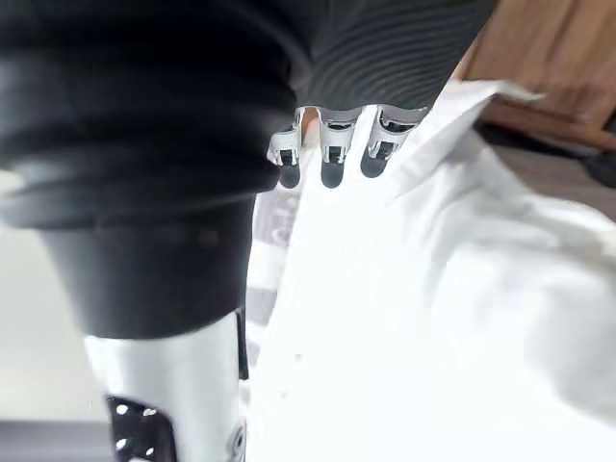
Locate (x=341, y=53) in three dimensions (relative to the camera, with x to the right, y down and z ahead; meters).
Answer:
(0.010, -0.047, 0.072)

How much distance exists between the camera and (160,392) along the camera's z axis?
2.50 inches

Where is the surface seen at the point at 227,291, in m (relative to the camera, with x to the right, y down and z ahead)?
(-0.017, 0.012, 0.069)

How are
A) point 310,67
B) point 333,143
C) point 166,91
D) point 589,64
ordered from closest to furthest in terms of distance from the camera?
point 166,91 < point 310,67 < point 333,143 < point 589,64

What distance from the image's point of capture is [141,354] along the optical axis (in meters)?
0.06

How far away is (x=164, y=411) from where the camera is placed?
6.4 cm

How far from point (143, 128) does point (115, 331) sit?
0.04m

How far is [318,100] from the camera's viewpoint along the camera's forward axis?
0.293 feet

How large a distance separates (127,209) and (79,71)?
23mm

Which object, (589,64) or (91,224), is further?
(589,64)

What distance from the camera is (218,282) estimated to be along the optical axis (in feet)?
0.22

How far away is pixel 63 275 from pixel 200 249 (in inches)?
1.17

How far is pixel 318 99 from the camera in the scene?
8.8cm

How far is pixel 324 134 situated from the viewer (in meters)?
0.15

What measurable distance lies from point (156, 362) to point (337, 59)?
84 millimetres

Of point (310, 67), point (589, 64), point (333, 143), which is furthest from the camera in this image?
point (589, 64)

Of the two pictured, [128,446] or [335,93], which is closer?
[128,446]

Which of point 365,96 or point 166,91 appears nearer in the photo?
point 166,91

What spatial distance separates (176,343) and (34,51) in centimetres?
5.7

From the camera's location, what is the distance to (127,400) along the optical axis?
0.06 metres

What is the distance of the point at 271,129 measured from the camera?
0.224 ft

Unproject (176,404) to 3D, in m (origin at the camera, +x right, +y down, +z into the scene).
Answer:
(-0.028, 0.036, 0.065)

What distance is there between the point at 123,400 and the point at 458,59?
12.3 cm
